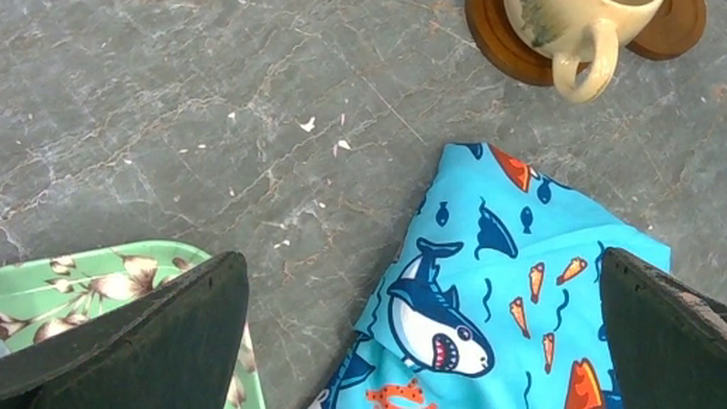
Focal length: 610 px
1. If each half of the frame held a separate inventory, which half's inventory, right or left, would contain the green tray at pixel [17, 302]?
left
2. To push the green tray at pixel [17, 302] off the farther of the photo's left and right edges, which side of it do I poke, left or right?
left
